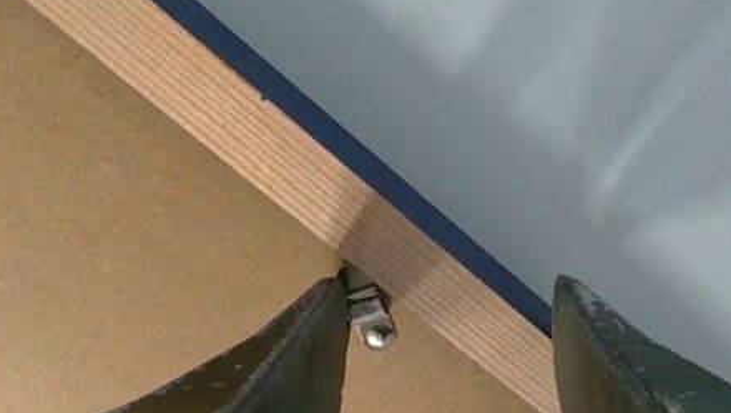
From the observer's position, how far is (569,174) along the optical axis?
14.9 cm

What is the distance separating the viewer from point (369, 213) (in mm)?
143

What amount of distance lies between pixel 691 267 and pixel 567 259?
1.14 inches

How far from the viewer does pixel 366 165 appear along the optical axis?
14.5 cm

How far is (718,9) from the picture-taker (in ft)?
0.436

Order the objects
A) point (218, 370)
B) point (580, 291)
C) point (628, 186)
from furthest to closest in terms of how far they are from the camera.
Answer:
point (628, 186) > point (580, 291) > point (218, 370)

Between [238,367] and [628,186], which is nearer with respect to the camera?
[238,367]

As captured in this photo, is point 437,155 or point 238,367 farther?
point 437,155

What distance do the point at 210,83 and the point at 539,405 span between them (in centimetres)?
9.8

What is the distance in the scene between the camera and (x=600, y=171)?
14.8cm

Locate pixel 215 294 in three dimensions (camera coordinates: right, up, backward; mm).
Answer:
(-31, -19, -157)

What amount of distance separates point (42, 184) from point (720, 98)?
0.138m

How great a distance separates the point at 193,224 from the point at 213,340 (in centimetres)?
2.8

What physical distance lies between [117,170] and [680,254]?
0.121 m

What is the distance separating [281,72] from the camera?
14.6 centimetres

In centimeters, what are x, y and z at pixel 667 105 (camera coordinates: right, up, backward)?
(6.2, 2.1, -14.1)

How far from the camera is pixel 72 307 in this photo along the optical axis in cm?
16.1

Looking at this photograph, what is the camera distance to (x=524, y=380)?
0.511 ft

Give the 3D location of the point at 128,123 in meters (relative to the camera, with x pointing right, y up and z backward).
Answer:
(-0.045, 0.016, -0.144)

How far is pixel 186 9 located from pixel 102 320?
0.070 meters

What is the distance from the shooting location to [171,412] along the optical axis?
0.082 metres

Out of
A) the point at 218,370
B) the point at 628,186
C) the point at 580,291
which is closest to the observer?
the point at 218,370
